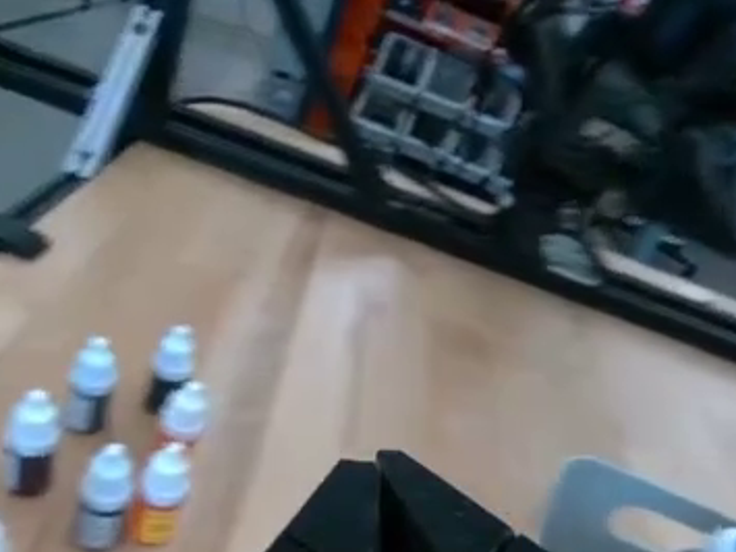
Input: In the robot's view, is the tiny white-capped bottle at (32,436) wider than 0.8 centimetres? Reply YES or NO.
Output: YES.
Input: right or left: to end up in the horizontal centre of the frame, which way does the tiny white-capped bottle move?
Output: Right.
